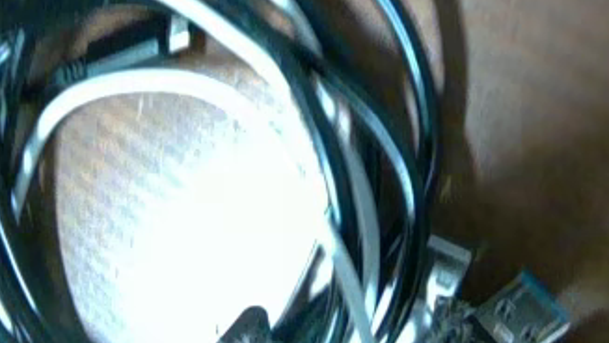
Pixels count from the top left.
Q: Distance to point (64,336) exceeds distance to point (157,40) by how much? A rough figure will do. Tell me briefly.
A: Point (64,336) is 2 cm farther back.
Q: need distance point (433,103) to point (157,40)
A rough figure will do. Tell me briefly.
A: About 6 cm.
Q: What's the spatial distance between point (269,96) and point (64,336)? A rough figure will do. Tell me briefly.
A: 8 cm
